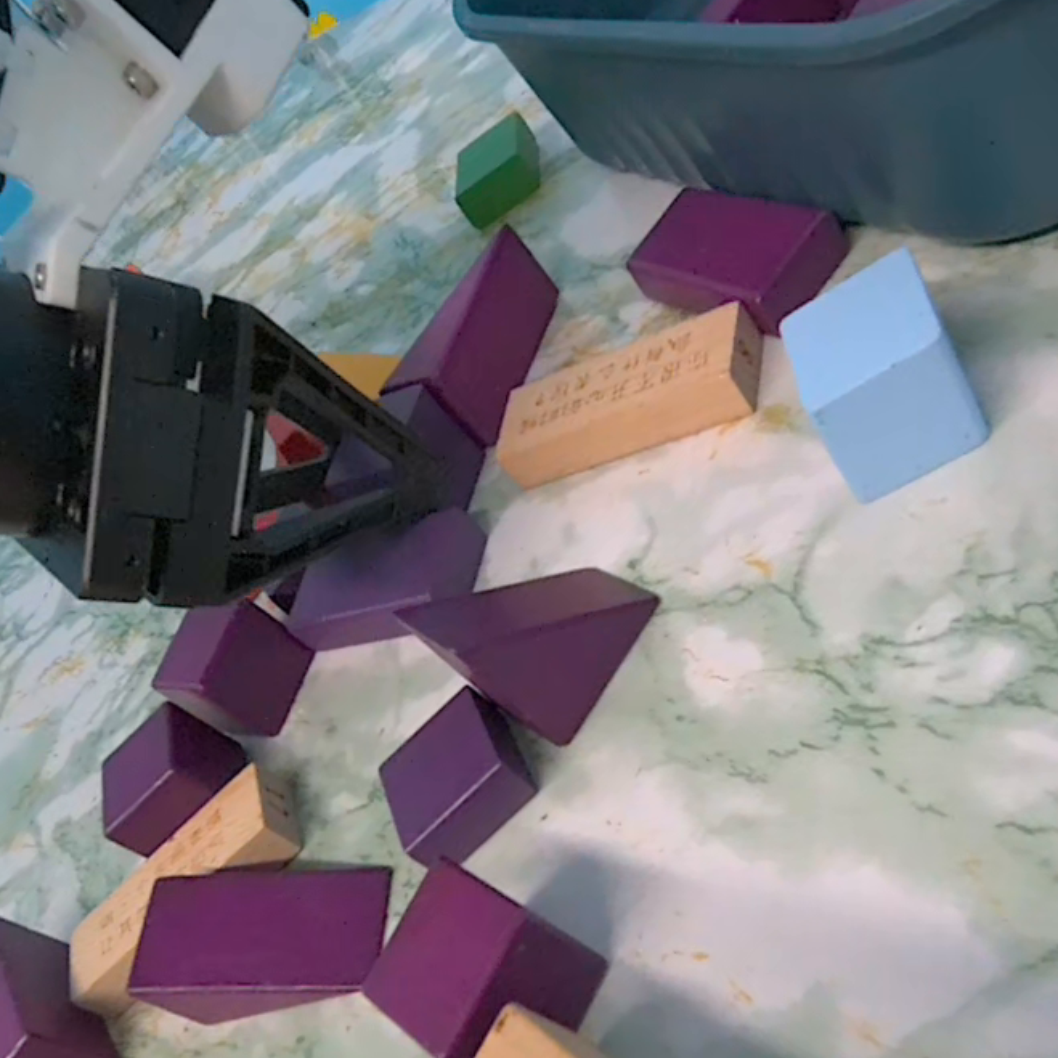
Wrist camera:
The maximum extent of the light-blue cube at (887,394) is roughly 4.0 centimetres.
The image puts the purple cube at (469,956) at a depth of 19.7 centimetres.
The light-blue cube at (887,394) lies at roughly 21.2 centimetres from the camera.
